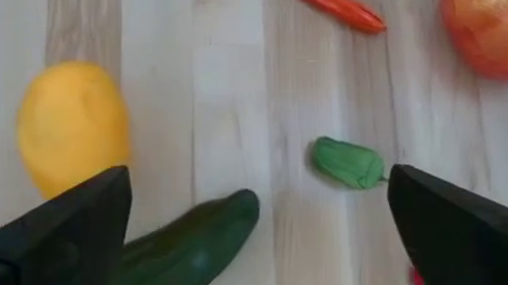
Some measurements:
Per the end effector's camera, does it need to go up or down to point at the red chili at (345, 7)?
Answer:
up
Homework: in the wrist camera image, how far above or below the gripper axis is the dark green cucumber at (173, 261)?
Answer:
down by 3.1in
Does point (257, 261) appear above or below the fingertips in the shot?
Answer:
below
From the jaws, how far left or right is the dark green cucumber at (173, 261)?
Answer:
left by 1.4in
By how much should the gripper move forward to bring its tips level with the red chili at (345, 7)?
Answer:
6.0in
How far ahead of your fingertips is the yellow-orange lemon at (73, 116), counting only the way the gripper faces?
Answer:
3.0in
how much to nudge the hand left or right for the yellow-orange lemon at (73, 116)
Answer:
left by 3.1in
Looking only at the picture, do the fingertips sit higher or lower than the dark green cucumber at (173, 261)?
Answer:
higher
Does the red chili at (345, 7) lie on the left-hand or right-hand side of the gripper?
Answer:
right
